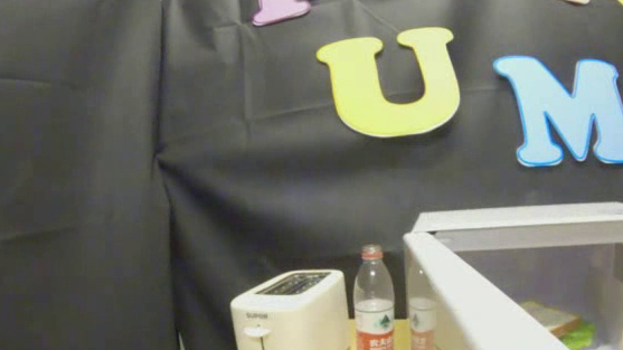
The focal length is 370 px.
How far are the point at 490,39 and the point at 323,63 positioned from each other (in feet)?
1.46

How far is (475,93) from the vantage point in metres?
0.78

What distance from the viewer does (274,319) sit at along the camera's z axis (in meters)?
0.46

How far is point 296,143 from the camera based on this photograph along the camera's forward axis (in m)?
0.87

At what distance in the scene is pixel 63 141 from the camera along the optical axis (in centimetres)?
69.1

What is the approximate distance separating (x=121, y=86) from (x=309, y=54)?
1.728 feet

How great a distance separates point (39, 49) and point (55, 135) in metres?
0.29

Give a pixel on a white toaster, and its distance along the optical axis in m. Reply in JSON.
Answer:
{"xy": [290, 328], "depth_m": 0.453}

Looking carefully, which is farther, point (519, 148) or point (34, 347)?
point (519, 148)

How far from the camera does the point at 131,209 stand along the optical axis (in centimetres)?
82.5

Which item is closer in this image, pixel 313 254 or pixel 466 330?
pixel 466 330

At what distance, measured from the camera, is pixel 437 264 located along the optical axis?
0.25m

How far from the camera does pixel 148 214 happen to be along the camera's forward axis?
875mm

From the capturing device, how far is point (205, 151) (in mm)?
932

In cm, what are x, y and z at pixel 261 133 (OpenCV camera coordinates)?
(-12.5, -12.3, 90.6)

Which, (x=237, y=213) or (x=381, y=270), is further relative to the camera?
(x=237, y=213)

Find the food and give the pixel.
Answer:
[558, 322]

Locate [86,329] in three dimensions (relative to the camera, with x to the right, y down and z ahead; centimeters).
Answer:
(-48.9, 35.2, 59.1)

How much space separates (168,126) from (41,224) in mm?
494
